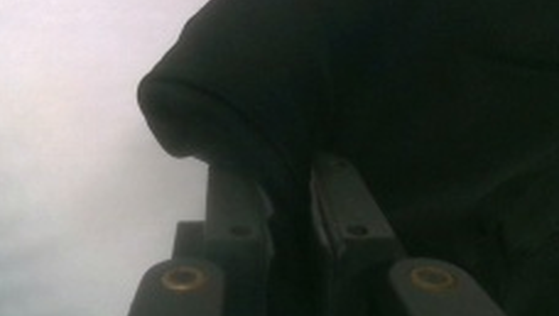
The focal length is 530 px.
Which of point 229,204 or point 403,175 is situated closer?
point 229,204

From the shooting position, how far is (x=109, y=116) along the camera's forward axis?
0.662 feet

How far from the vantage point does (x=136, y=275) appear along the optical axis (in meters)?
0.21

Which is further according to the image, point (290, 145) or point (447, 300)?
point (290, 145)

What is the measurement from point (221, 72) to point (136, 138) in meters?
0.12

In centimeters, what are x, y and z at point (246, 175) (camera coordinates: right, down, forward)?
(-0.6, 0.3, 9.8)

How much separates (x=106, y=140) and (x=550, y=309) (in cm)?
17.4

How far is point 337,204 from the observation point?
9.1 cm

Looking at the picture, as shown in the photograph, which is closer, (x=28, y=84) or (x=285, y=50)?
(x=285, y=50)

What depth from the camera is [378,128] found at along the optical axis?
170mm

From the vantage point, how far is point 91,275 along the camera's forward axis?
0.21m

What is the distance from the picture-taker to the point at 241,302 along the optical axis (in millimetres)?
81

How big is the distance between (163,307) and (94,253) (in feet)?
0.52

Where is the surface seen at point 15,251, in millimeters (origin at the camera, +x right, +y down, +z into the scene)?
(-106, 38, 205)

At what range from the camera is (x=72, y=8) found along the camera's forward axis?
19.3 cm

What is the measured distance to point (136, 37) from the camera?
19.9cm

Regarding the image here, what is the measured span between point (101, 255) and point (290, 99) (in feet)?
0.45
